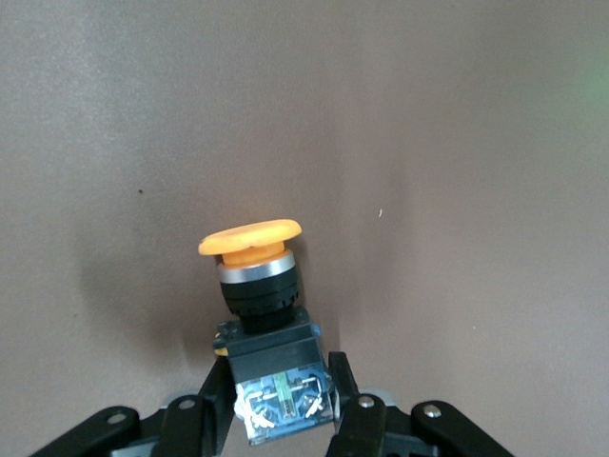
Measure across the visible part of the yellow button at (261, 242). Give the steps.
Real size ≈ 3.5 cm
Endpoints: (204, 255), (299, 234)
Apparent size = √((299 − 204)² + (255 − 234)²) = 97 px
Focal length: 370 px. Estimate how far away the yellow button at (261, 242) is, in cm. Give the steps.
Depth = focal length × real size ÷ apparent size = 370 × 3.5 ÷ 97 = 13.4 cm
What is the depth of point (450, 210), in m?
0.18
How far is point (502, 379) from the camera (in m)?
0.19
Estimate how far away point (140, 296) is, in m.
0.15
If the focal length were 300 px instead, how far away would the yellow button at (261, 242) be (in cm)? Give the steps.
Depth = focal length × real size ÷ apparent size = 300 × 3.5 ÷ 97 = 10.8 cm
